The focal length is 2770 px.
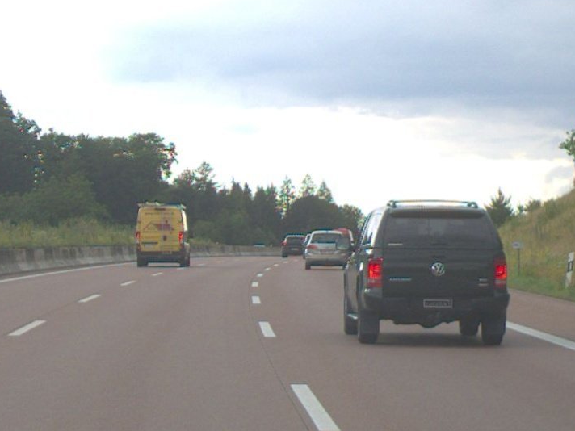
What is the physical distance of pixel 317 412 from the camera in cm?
2180

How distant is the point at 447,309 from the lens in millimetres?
33612

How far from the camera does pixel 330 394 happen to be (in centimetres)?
2408

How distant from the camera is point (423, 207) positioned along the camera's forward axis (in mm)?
34210

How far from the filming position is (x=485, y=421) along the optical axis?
2122cm

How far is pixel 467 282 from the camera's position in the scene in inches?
1325

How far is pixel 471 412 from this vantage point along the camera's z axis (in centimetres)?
2204

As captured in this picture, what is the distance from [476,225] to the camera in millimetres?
33842

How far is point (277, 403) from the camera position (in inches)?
899
